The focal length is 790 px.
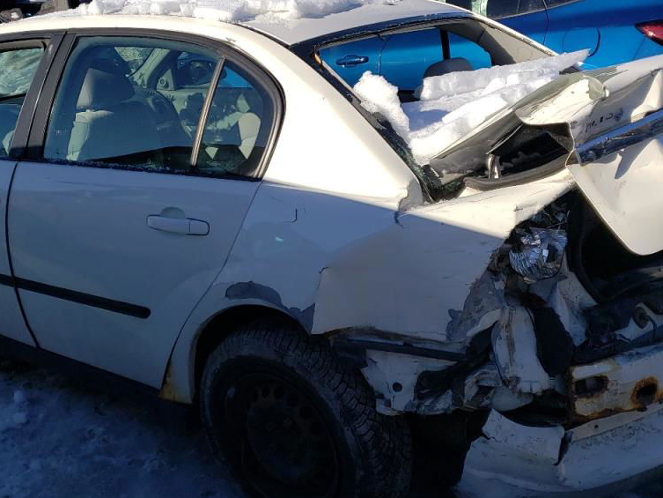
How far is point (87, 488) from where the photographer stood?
280cm

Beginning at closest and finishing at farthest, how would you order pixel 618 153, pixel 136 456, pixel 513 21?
pixel 618 153, pixel 136 456, pixel 513 21

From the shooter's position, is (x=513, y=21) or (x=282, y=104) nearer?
(x=282, y=104)

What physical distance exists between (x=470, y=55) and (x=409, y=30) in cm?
76

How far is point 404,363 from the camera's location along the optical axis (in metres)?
2.17

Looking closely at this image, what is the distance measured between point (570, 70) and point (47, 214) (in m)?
2.05

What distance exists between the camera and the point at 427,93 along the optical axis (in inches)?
126

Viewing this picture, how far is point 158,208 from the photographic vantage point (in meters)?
2.54

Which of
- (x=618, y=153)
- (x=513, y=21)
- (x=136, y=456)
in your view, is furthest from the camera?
(x=513, y=21)

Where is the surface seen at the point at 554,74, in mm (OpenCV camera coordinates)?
(828, -652, 2979)

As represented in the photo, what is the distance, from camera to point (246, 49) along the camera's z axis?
8.33 ft

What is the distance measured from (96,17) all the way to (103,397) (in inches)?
62.6

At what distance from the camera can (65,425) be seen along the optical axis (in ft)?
10.4

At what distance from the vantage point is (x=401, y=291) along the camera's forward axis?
2.10 m

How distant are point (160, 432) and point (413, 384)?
1367 mm

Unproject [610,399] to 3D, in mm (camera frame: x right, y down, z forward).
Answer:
(744, 401, 2193)

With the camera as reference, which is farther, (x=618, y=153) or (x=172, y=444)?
(x=172, y=444)

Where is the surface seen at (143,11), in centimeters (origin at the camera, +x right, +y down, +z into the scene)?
(-72, -91, 297)

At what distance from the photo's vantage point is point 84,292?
279cm

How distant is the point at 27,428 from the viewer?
124 inches

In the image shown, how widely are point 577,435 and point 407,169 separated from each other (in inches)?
33.5

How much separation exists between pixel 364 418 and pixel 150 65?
1.47 meters

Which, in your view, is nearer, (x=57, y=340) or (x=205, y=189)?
(x=205, y=189)
